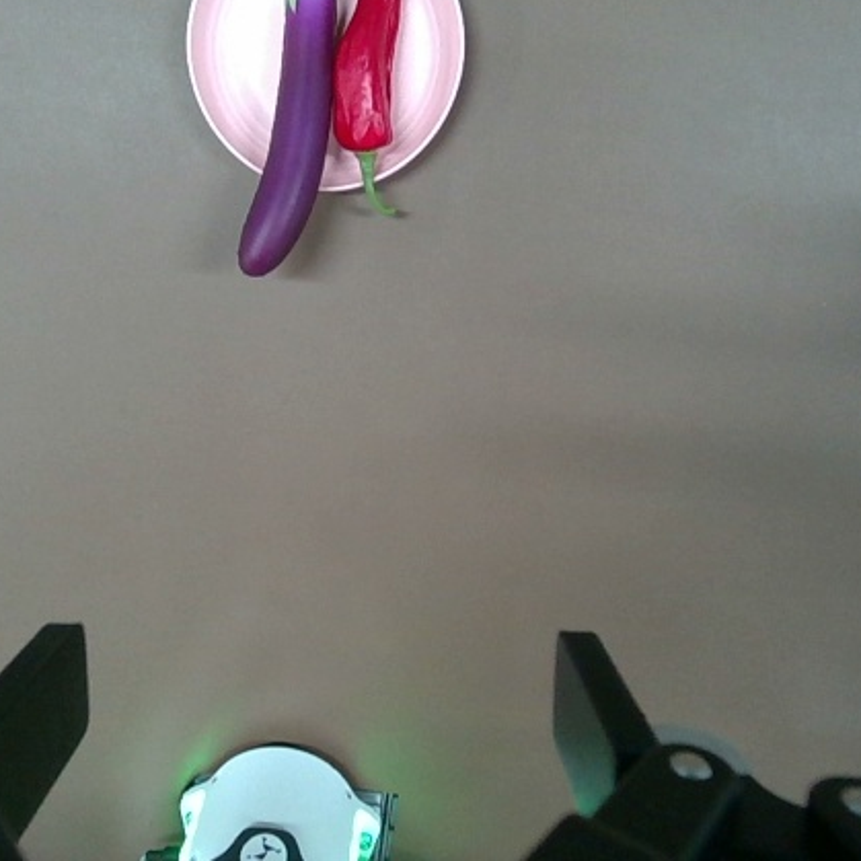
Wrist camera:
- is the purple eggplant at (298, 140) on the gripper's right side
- Nope.
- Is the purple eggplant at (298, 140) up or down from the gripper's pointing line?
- Up.
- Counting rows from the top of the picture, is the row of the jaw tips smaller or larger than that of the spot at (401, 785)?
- Smaller.
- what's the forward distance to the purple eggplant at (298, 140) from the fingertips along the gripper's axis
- 39.2 cm.
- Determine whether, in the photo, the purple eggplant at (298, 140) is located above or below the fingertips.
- Above.
